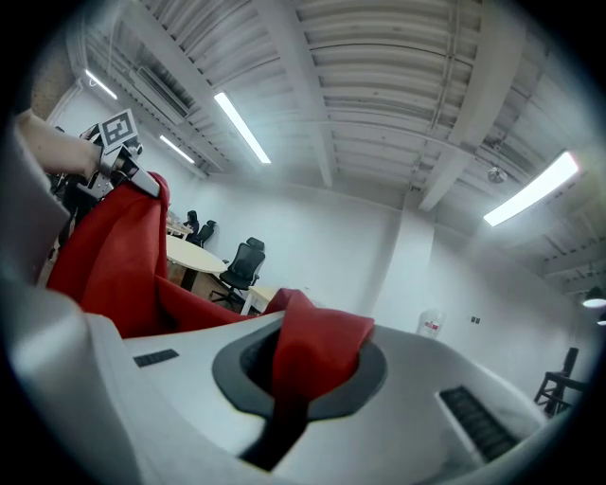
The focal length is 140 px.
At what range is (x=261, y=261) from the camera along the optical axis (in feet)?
8.35

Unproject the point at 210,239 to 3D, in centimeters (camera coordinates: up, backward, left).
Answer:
(1.6, -317.3, 229.3)

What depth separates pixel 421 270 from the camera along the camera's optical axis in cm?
158.4

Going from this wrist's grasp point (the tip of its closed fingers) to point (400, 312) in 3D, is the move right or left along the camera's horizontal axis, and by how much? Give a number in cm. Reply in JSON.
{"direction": "right", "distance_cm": 127.4}

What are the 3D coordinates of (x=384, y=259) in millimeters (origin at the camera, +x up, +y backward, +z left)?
(-289, -1964, -1219)

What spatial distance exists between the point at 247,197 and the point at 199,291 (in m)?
2.19

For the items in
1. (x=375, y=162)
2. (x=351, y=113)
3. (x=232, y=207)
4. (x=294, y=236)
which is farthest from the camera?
(x=232, y=207)

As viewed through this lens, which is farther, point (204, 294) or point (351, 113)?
point (204, 294)

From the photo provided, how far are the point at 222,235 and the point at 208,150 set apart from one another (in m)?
2.39

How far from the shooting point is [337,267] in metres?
2.15

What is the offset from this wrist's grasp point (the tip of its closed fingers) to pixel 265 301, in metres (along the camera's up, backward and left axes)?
(-0.562, -1.224, 0.369)

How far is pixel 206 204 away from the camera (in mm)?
3608

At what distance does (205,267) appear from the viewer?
1.28 metres

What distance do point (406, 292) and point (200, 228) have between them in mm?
4678

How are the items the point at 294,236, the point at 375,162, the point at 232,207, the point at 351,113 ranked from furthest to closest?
the point at 232,207
the point at 294,236
the point at 375,162
the point at 351,113

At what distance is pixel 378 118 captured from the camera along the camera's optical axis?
119.1cm

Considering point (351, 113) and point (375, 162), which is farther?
point (375, 162)

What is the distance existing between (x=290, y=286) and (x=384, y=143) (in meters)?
2.50

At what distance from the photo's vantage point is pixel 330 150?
1857mm

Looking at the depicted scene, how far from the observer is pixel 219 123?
181.9cm

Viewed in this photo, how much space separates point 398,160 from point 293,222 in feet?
6.34

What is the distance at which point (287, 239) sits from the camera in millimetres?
2531

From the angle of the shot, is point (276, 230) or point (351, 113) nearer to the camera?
point (351, 113)

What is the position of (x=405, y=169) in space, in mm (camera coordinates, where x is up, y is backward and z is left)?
(1002, -1647, -1446)

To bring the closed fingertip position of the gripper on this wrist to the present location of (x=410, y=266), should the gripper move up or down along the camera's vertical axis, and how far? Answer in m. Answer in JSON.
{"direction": "down", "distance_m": 0.307}

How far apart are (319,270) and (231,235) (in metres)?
2.09

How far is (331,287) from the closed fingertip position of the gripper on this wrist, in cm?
214.5
